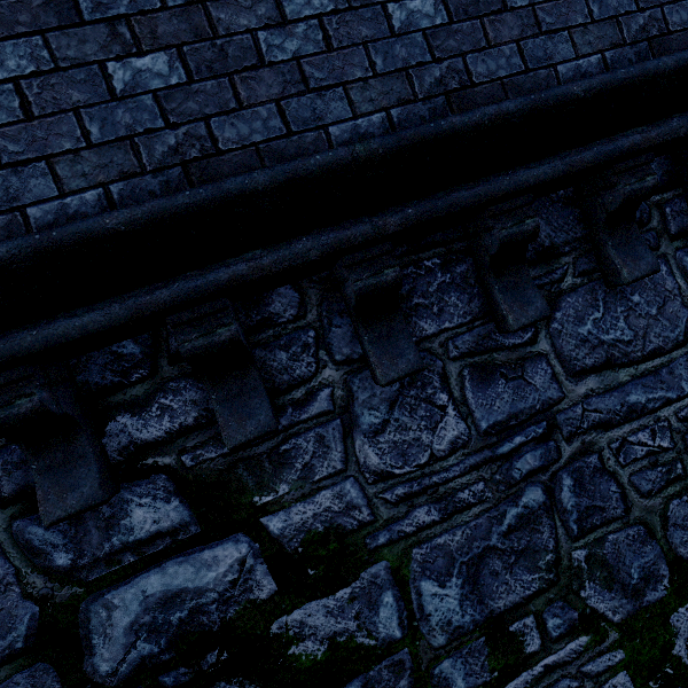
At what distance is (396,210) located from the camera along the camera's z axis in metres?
2.10

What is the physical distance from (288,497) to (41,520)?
141 cm

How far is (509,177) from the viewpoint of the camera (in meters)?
2.20

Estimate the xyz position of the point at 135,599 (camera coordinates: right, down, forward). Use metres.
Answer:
(-1.26, 1.54, 2.30)

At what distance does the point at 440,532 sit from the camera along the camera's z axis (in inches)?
103

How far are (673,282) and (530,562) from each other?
8.24ft

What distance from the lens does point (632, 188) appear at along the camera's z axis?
2.43 meters

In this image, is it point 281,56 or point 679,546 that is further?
point 679,546

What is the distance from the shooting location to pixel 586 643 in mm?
2825

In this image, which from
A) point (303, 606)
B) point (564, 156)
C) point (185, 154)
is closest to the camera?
point (185, 154)

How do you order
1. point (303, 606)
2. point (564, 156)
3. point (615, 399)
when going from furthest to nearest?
point (615, 399) → point (303, 606) → point (564, 156)

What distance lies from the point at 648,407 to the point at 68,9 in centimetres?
446

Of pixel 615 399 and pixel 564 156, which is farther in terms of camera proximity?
pixel 615 399

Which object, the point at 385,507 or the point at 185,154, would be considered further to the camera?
the point at 385,507

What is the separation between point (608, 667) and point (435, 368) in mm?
2740

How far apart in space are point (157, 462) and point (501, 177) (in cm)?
275

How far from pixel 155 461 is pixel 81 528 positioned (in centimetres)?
54

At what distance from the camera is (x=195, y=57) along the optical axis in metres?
1.84

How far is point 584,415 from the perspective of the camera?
2.80 metres

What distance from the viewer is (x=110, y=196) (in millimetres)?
1783

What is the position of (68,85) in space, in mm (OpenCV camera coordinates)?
(-1307, -1229, 1746)

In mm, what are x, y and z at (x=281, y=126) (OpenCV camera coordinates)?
(-326, -1144, 1910)

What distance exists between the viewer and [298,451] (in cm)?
245
